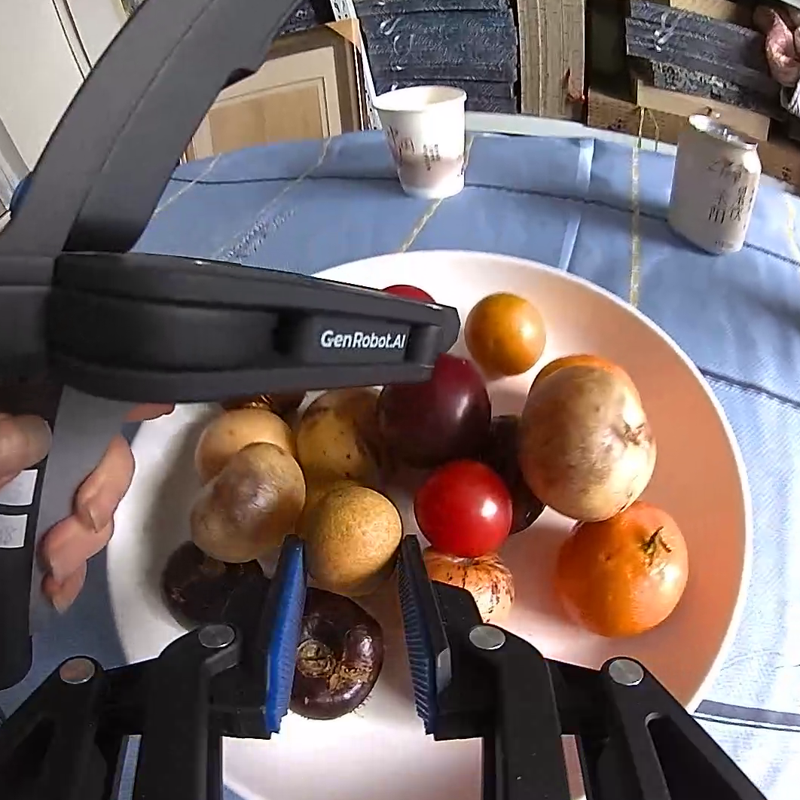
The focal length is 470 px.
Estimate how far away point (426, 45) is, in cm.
84.6
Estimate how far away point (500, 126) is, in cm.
95.6
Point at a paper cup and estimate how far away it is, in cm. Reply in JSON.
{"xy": [423, 117], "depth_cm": 27.6}
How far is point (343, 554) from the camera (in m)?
0.14
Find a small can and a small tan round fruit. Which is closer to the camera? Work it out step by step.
Small can: pixel (708, 212), depth ≈ 21.9 cm
Small tan round fruit: pixel (352, 532), depth ≈ 14.4 cm
Compare the depths: 14.4 < 21.9
Closer to the camera: small tan round fruit
